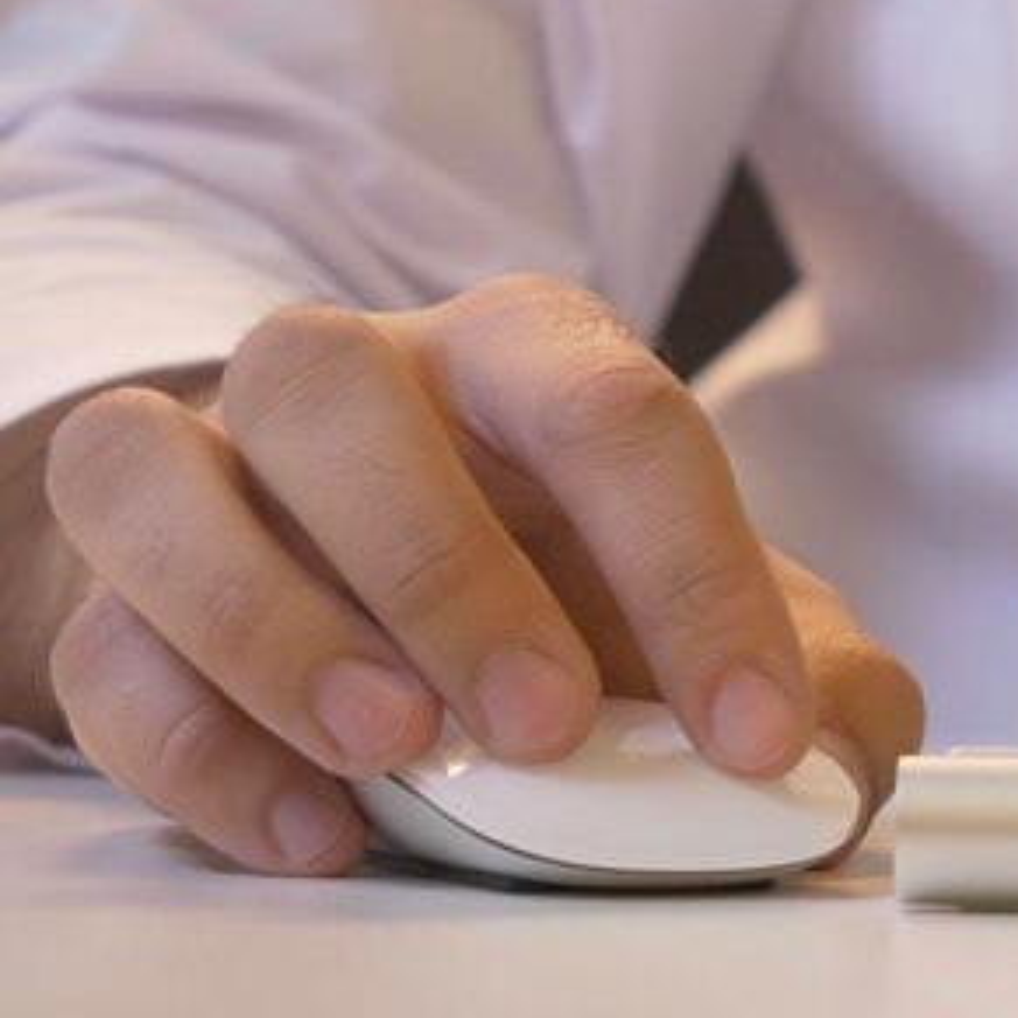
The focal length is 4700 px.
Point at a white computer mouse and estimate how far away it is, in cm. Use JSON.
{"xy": [610, 809], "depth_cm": 63.3}
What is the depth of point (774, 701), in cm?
64.9
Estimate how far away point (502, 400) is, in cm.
67.8
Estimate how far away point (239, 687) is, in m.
0.652
